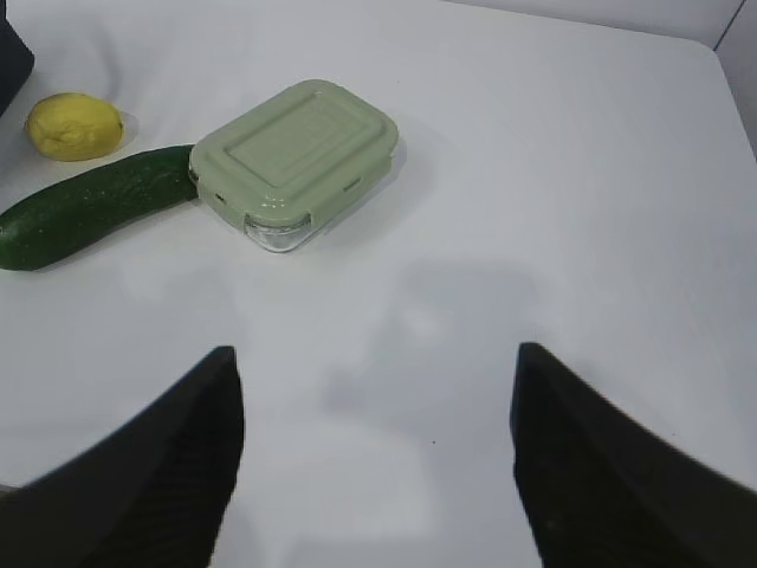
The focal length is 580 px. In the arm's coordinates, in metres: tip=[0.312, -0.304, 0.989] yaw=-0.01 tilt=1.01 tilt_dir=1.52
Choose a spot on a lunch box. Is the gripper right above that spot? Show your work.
Lunch box: at (296, 160)
Where the gripper would land: (337, 548)
Gap right in the picture ≈ -0.035 m
Gap up in the picture ≈ 0.235 m
Picture right, in the arm's axes = (cos(yaw), sin(yaw)) = (cos(-0.01), sin(-0.01)) = (1.000, -0.010)
Picture up, in the arm's axes = (-sin(yaw), cos(yaw)) = (0.010, 1.000)
Move = gap right * picture right + gap up * picture up = -0.035 * (1.000, -0.010) + 0.235 * (0.010, 1.000) = (-0.033, 0.235) m
New position = tip + move = (0.312, -0.304) + (-0.033, 0.235) = (0.279, -0.069) m
Distance to move = sqrt((-0.033)^2 + 0.235^2) = 0.237 m
Lined up (within 0.02 m)? 0.237 >= 0.02, so no
